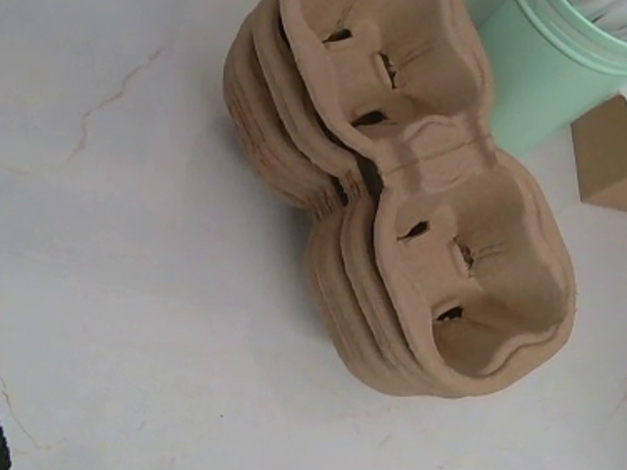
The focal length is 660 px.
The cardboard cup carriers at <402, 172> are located 0.208 m from the end effector's fingertips.
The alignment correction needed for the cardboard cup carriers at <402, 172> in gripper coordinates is 0.038 m right and 0.049 m down.
